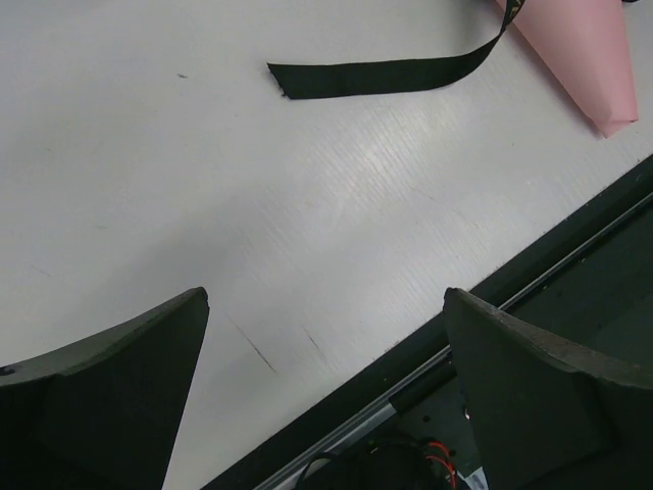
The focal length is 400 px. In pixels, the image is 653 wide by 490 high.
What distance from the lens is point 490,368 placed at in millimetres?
106

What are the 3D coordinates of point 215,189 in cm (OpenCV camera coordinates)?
(-8.8, -4.8, 31.0)

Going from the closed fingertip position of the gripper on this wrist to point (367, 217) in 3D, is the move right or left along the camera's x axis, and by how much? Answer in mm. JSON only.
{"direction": "right", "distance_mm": 33}

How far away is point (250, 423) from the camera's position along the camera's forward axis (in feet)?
1.100

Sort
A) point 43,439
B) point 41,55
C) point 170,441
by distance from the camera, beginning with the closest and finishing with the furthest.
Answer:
point 43,439 → point 170,441 → point 41,55

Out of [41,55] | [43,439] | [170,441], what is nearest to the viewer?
[43,439]

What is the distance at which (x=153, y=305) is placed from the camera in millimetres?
317

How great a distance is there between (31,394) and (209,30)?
302 mm

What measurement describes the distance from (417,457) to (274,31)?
1.184 feet

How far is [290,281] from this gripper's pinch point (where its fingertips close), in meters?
0.177

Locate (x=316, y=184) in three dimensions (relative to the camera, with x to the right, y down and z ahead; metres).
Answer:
(-0.009, -0.053, 0.316)

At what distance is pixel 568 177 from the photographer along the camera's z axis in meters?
0.332

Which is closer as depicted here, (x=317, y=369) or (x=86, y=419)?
(x=86, y=419)

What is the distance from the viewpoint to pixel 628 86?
0.990 ft

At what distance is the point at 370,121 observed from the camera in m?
0.314

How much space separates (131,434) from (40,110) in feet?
0.982

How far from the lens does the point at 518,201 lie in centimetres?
33.1

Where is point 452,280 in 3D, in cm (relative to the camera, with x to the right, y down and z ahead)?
(10.4, 2.4, 33.5)

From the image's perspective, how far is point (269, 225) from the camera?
0.317m

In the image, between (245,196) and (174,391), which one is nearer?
(174,391)

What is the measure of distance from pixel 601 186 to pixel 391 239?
0.610ft

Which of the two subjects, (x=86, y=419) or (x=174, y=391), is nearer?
(x=86, y=419)

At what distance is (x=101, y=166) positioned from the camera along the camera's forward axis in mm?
301

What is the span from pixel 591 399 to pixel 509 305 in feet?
0.982

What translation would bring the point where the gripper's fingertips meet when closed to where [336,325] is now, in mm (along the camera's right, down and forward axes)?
(8, 44, 182)

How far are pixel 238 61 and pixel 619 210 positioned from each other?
33.8 cm

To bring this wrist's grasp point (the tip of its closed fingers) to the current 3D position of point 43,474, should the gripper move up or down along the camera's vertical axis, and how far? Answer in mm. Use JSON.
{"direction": "down", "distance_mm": 21}
